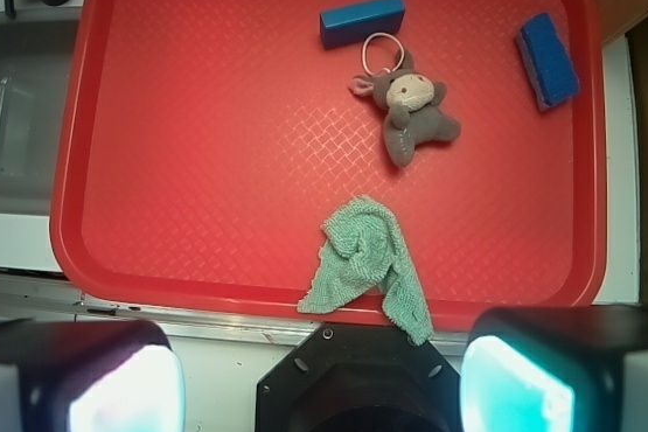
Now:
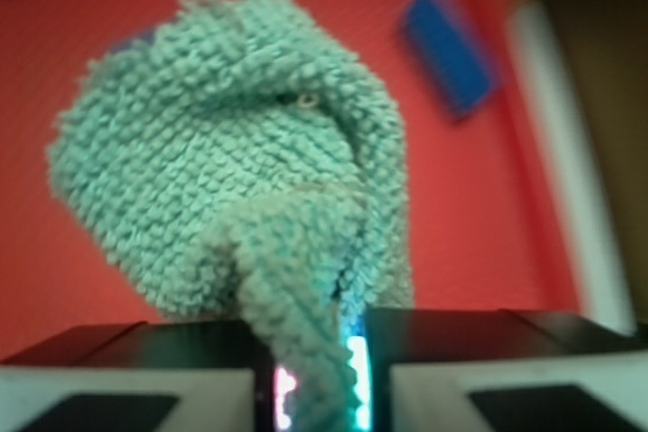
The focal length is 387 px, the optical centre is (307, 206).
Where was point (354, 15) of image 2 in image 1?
[483, 21]
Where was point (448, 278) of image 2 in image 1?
[503, 218]
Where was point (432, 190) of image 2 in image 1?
[508, 156]
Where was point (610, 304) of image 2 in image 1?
[622, 279]
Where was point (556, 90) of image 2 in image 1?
[625, 109]
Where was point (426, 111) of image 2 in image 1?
[518, 100]
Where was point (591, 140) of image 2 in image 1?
[644, 153]
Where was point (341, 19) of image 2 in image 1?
[473, 22]
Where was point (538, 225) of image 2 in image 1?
[581, 200]
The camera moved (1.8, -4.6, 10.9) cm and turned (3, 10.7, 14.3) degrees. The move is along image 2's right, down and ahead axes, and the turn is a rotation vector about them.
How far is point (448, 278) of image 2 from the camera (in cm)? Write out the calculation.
Match in image 1: (503, 218)
Lens distortion: small
Without the rotation = (503, 218) rotated by (-3, -10.7, -14.3) degrees = (419, 200)
Disparity in y = 200 - 278 = -78 px
Pixels from centre = 200 - 206 = -6 px
Depth = (focal length · move down - pixels from centre · move ahead) / disparity = (387 · (-4.6) - (-6) · 10.9) / (-78) = (-1780.2 - (-65.4)) / (-78) = -1714.8 / (-78) = 22.0 cm
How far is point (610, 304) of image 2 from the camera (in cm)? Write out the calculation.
Match in image 1: (622, 279)
Lens distortion: too large to triangulate
Estimated depth ≈ 23.5 cm
